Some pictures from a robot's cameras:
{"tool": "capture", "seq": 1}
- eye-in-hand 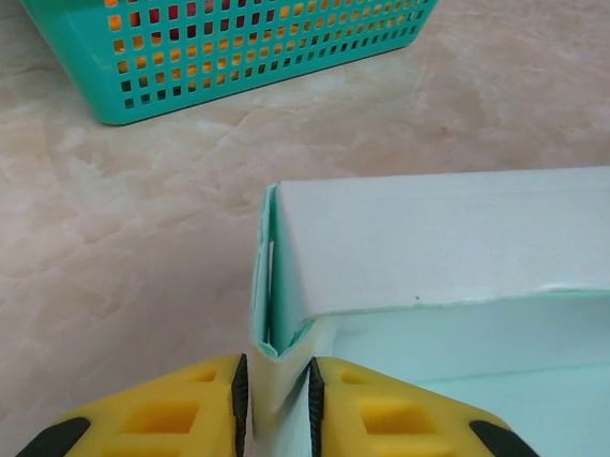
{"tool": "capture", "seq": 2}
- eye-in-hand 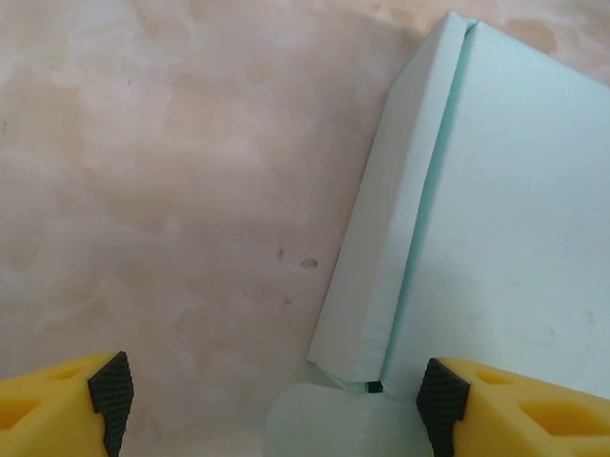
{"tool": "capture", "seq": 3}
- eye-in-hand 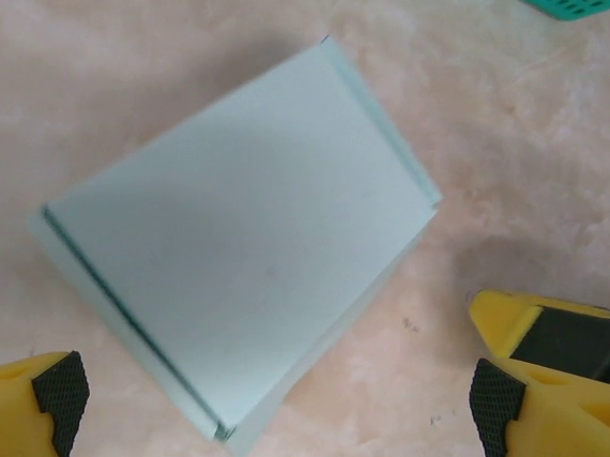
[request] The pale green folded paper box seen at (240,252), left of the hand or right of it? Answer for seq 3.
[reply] left
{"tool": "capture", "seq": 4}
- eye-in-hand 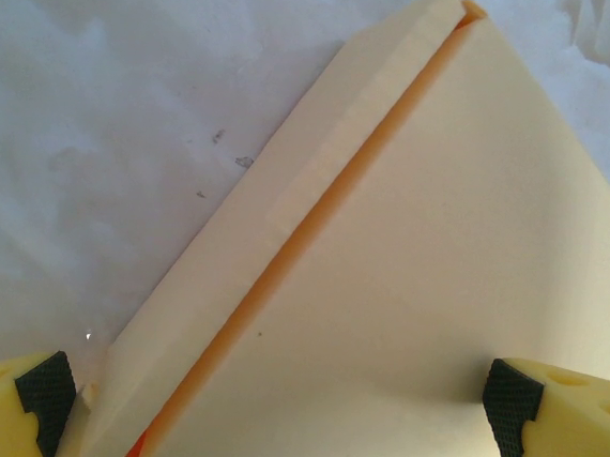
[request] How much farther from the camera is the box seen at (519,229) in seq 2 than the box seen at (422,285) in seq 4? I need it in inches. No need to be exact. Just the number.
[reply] 1
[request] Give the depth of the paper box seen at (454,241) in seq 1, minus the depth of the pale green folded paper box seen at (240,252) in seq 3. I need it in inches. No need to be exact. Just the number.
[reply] -3
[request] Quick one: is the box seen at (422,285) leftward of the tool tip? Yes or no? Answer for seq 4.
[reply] No
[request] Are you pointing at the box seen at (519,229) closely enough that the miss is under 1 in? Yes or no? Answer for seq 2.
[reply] No
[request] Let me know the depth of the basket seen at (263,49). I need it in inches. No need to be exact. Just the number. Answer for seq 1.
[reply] 11
